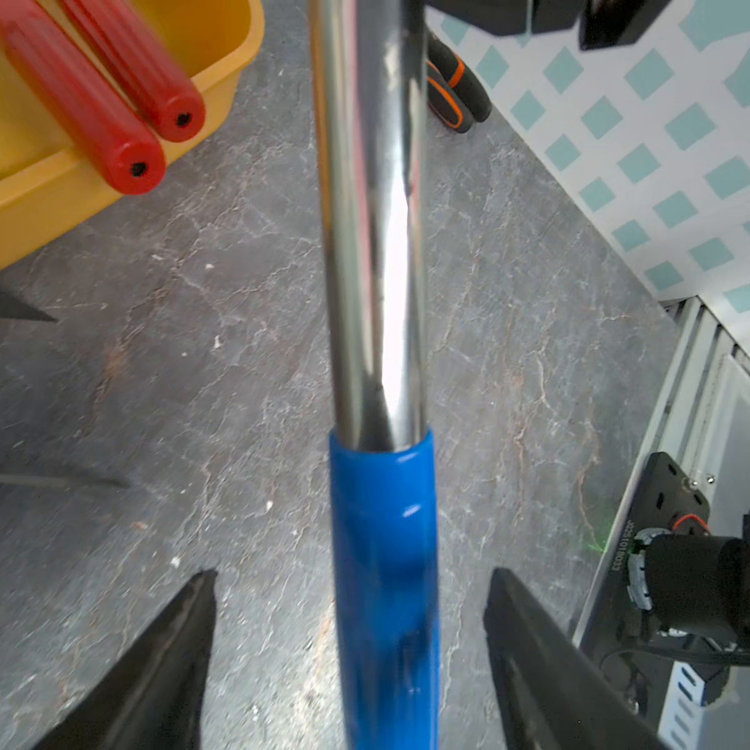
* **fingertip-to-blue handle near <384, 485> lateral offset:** Right 7 mm
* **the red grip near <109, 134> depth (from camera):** 156 mm
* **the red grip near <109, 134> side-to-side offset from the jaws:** Left 89 mm
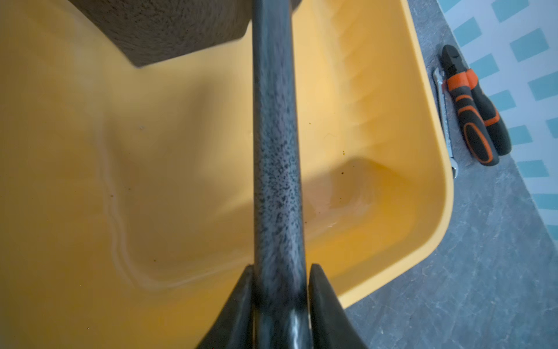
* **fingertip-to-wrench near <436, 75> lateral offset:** Right 209 mm
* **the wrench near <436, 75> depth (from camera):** 261 mm
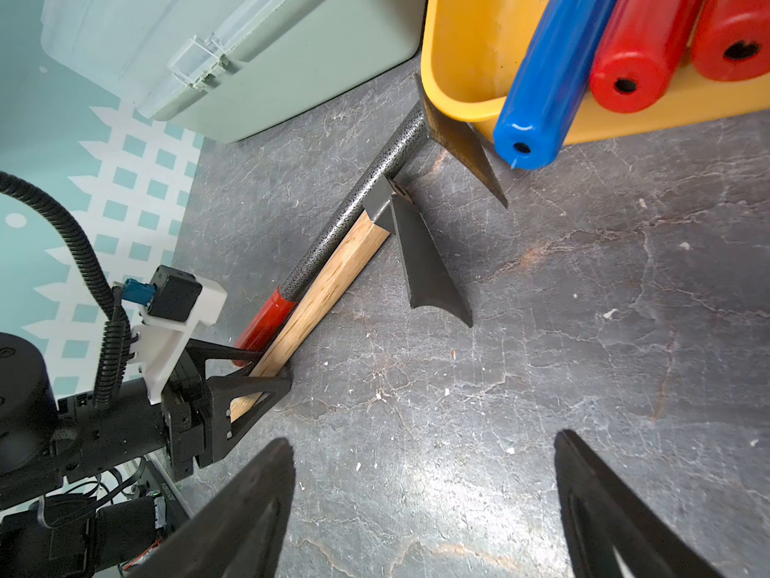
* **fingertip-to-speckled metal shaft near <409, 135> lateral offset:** Left 10 mm
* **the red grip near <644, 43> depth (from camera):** 100 mm
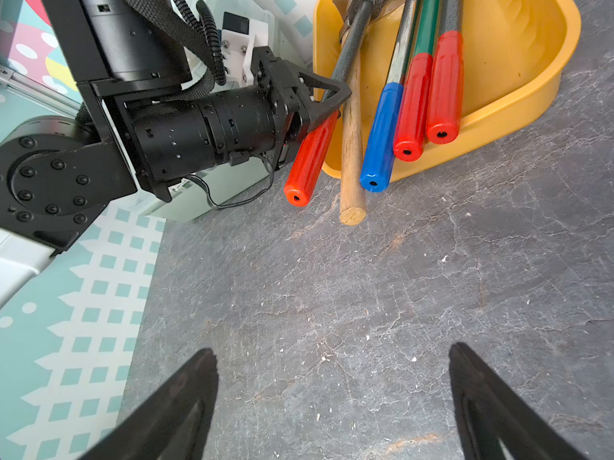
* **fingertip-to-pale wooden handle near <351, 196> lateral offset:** Right 17 mm
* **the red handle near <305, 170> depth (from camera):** 231 mm
